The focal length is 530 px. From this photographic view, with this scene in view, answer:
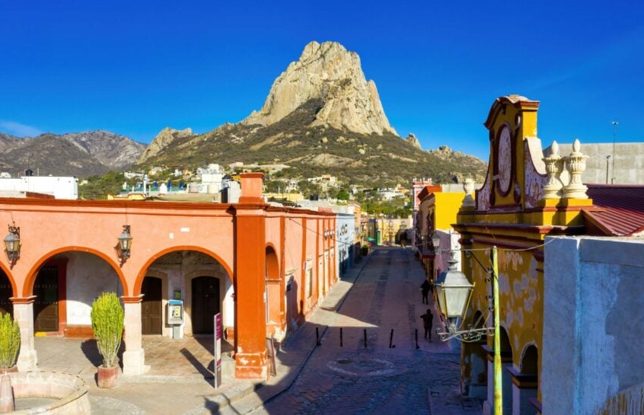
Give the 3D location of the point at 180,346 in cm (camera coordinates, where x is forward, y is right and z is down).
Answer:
(1654, -444, 439)

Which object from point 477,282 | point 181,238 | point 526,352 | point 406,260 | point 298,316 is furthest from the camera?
point 406,260

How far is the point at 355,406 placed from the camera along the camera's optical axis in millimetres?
12273

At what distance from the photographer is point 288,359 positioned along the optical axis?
15.9 meters

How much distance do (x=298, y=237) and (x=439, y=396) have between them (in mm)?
9781

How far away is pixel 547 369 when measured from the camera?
19.9 feet

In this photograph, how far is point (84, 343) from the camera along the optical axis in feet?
54.8

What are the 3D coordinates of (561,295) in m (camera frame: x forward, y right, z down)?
(5.70, 2.58, 0.94)

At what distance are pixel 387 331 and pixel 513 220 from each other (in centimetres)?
1241

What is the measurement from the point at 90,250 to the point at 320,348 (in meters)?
7.99

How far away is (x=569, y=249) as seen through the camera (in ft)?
18.0

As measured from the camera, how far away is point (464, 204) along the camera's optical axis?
1180 cm

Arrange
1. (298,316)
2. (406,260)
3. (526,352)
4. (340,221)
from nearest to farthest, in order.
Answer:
1. (526,352)
2. (298,316)
3. (340,221)
4. (406,260)

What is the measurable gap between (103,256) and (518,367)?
35.0ft

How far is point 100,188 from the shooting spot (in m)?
62.9

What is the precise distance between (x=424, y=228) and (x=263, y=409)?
30129 mm

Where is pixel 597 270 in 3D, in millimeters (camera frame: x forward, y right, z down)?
(5099, 2655, 610)

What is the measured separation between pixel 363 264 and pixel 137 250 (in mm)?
34658

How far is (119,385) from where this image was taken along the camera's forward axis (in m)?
12.9

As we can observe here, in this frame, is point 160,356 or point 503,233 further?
point 160,356

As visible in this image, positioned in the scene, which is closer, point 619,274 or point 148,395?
point 619,274

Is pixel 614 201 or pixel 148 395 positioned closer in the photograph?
pixel 614 201

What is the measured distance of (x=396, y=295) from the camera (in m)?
28.9
